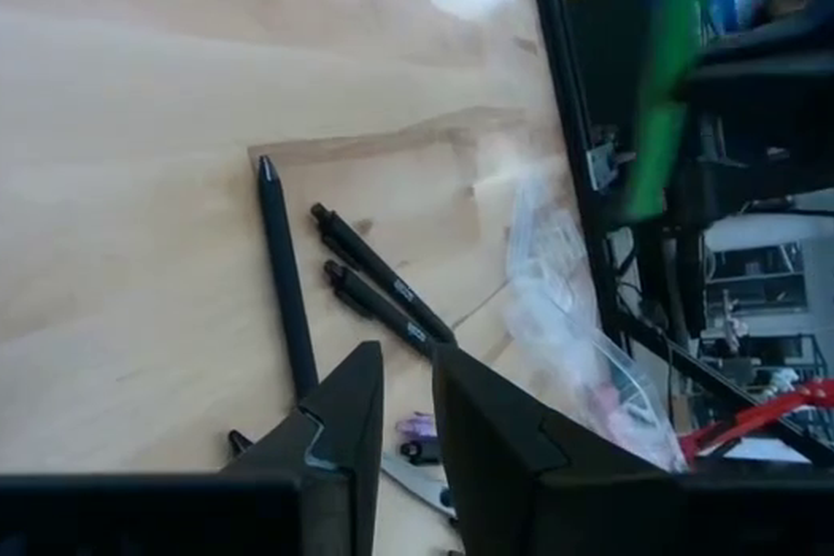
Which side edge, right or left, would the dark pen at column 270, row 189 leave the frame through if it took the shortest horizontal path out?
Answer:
left
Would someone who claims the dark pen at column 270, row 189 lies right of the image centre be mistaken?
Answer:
yes
